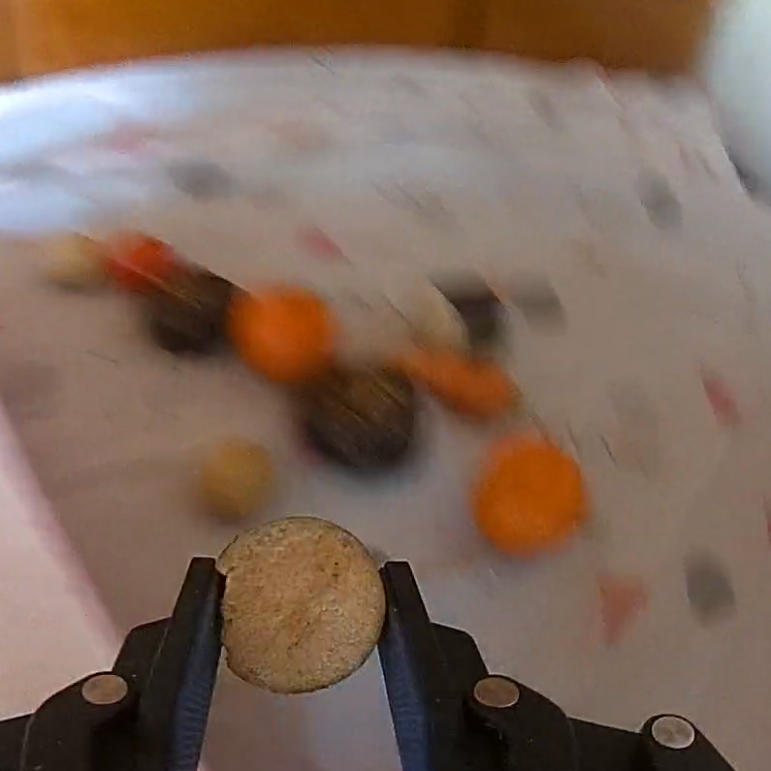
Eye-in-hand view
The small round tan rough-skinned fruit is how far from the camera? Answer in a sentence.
The camera is separated from the small round tan rough-skinned fruit by 4.0 inches.
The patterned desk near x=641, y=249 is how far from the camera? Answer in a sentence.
The camera is separated from the patterned desk by 13.4 inches.
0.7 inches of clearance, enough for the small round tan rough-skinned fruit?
no
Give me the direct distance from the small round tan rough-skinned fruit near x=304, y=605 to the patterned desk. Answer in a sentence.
The distance from the small round tan rough-skinned fruit to the patterned desk is 14.3 inches.
